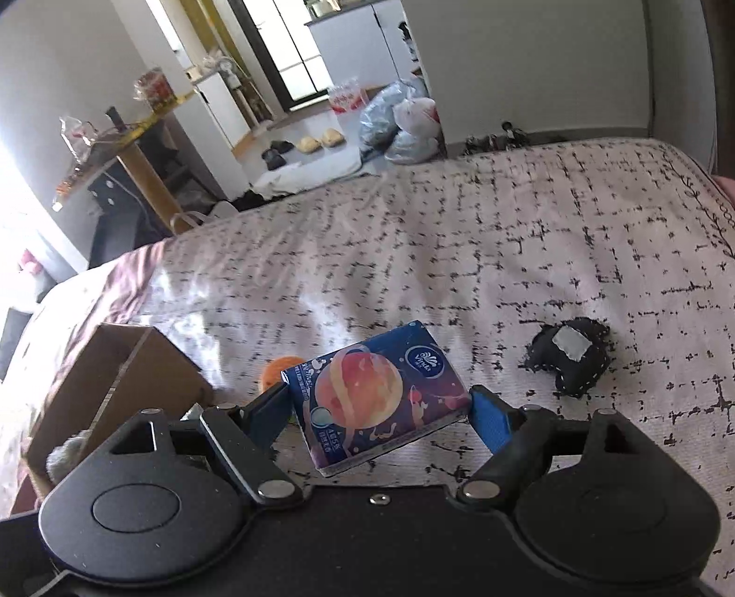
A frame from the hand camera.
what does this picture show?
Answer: a black gripper is holding a dark blue pack with a pinkish-orange planet-like design over a bed with a patterned cover.
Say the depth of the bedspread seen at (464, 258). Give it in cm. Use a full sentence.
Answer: The bedspread seen at (464, 258) has a depth from the camera of 30.8 centimetres.
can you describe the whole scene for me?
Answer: a two-fingered gripper holds a colorful blue pack above a bed with a pale cover printed with dark writing-like marks. an open cardboard box, something round and orange, and a black stitched item with a light patch are lying on the bed. behind it there's a cluttered table on the left, plus some shoes and plastic bags on the floor near a doorway.
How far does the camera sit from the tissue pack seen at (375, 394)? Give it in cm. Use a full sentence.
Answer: From where the picture was taken, the tissue pack seen at (375, 394) is about 12.2 centimetres away.
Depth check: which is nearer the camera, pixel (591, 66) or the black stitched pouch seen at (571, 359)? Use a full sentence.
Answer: Of the black stitched pouch seen at (571, 359) and pixel (591, 66), the one nearer the lens is the black stitched pouch seen at (571, 359).
